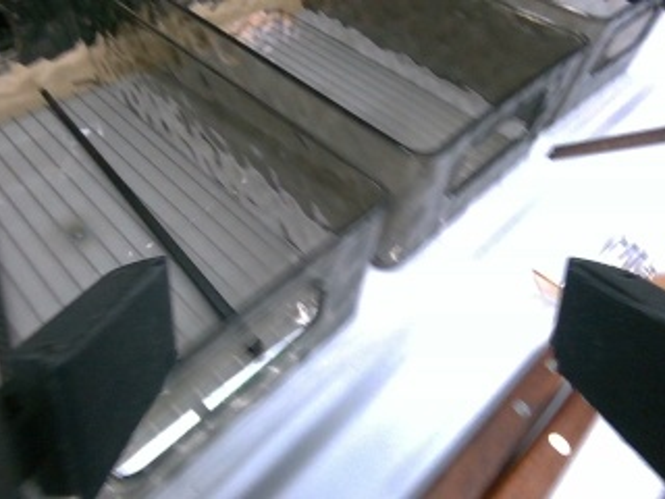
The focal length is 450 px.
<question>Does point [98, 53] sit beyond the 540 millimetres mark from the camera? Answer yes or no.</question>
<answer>no</answer>
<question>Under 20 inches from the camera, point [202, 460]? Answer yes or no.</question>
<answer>yes</answer>
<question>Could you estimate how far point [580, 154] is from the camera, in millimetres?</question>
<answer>306 millimetres</answer>
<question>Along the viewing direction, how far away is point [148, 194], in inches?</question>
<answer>9.8 inches</answer>
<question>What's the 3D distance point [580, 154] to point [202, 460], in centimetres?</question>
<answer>29.4 centimetres</answer>
